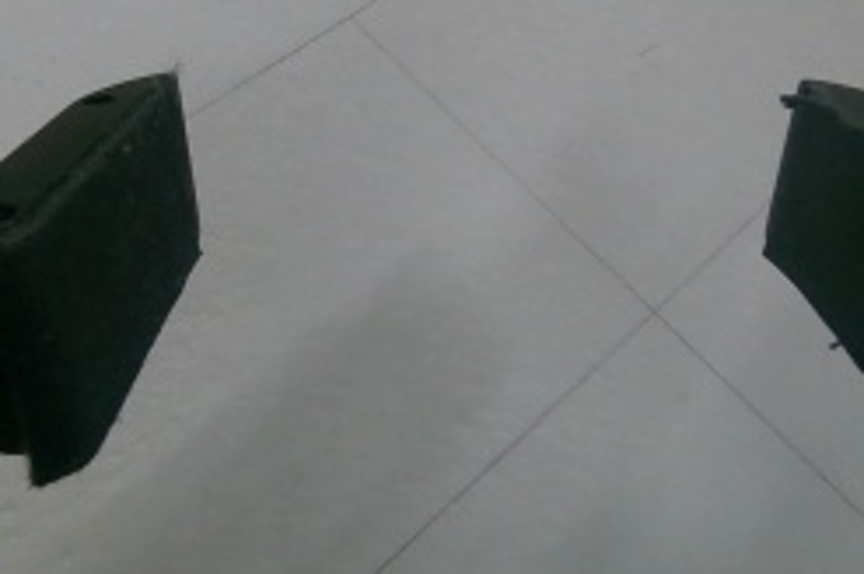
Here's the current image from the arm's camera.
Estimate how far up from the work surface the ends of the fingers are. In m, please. 0.041m
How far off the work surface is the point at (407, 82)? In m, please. 0.000m
